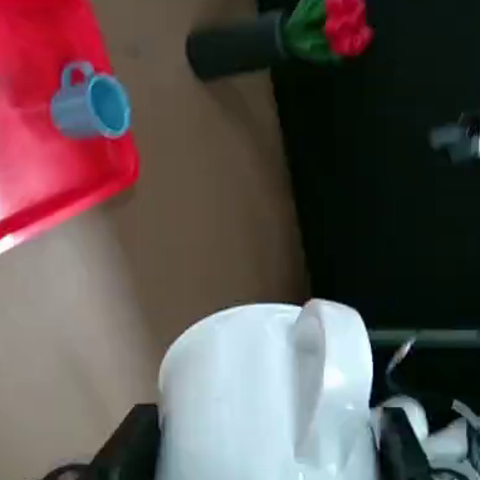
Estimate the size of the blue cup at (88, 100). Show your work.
Physical size ≈ 9.3 cm
Opposite edges: (52, 100), (128, 100)
Size in pixels = 128 - 52 = 76 px
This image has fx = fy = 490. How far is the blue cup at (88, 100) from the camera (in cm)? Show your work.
Distance = focal length * physical size / size in pixels = 490 * 9.3 / 76 = 60.0 cm
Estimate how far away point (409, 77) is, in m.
1.212
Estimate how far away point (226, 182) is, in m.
1.056
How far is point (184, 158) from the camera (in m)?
0.905
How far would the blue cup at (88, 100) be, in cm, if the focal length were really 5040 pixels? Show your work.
Distance = focal length * physical size / size in pixels = 5040 * 9.3 / 76 = 616.7 cm
